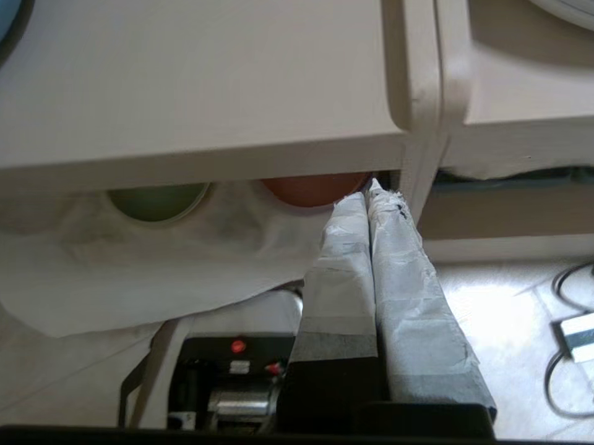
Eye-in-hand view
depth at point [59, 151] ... 26cm
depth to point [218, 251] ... 70cm
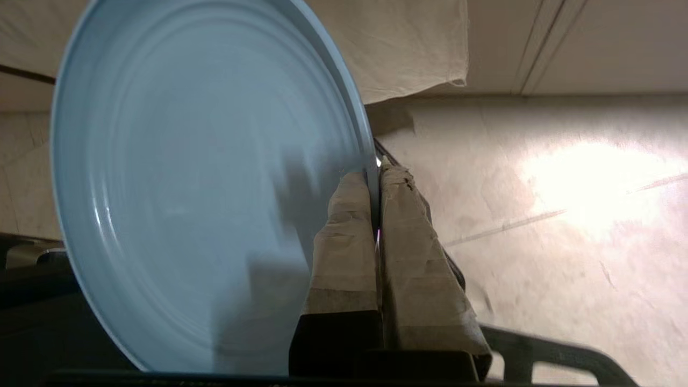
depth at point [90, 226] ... 19cm
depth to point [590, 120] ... 57cm
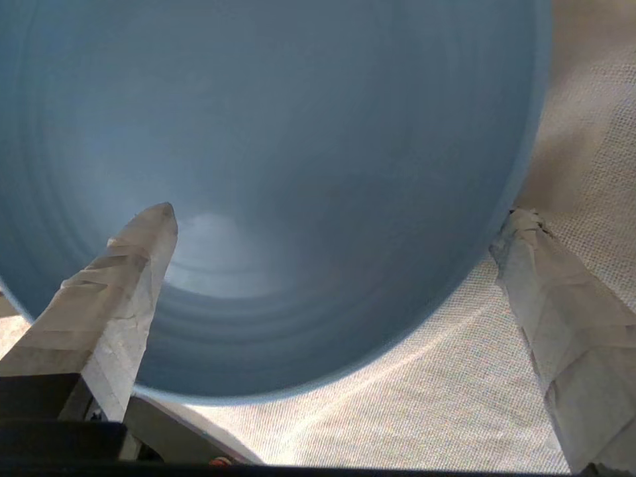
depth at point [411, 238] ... 12cm
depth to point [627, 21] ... 11cm
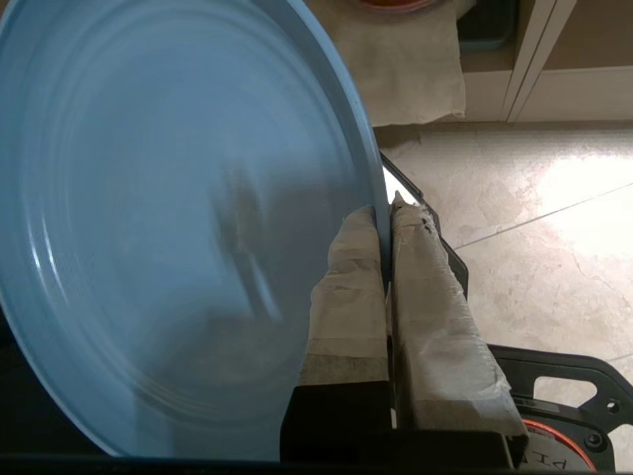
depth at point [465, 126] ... 89cm
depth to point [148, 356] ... 19cm
